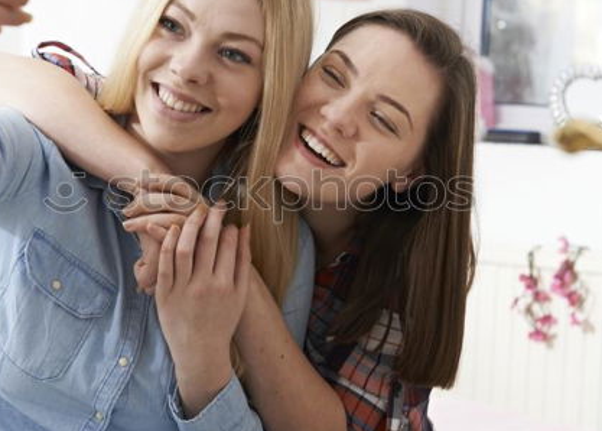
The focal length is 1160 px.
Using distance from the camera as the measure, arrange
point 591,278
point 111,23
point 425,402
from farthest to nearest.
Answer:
1. point 111,23
2. point 591,278
3. point 425,402

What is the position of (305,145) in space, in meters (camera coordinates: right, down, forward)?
(0.00, -0.06, 1.01)

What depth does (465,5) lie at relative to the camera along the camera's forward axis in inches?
103

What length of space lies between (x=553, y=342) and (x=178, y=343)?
152 centimetres

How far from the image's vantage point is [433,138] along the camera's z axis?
1.11m

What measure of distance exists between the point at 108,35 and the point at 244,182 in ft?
5.94

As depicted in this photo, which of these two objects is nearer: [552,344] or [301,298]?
[301,298]

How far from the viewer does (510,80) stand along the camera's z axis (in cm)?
258

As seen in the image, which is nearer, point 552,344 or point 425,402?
point 425,402

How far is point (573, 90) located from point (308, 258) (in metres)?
1.37

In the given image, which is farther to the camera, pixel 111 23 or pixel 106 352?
pixel 111 23

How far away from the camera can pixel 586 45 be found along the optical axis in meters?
2.48

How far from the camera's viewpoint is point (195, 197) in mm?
933

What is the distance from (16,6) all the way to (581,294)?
5.87ft

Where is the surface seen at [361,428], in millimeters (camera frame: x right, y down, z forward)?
(53, 188, 1025)

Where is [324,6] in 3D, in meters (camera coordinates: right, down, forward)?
(0.05, -0.47, 2.59)

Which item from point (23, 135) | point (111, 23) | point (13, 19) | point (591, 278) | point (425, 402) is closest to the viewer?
point (13, 19)

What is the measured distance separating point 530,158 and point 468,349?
0.42 meters

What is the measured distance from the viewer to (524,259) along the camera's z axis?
235cm

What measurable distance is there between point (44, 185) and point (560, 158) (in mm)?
1603

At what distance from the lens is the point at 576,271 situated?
226 centimetres

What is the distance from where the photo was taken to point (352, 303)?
107 cm

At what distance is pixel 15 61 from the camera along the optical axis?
108 centimetres
